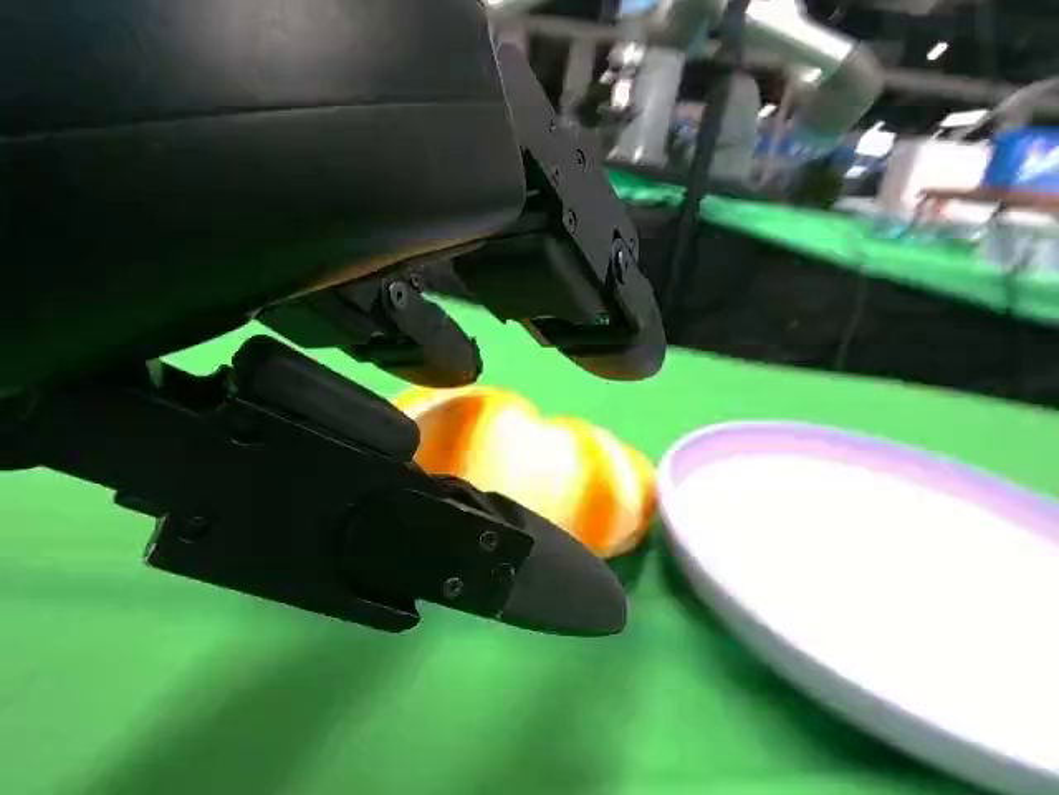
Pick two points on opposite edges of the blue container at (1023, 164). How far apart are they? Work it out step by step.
True span ≈ 7.6 cm
Edges: (1020, 128), (1020, 187)
Apparent span = 187 - 128 = 59 px
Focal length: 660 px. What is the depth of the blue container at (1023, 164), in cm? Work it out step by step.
Distance from the camera = focal length · true span / apparent span = 660 · 7.6 / 59 = 85.0 cm
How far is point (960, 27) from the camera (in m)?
4.430
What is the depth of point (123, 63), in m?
0.052
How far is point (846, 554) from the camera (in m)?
0.247
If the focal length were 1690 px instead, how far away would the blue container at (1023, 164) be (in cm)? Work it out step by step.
Distance from the camera = focal length · true span / apparent span = 1690 · 7.6 / 59 = 217.7 cm
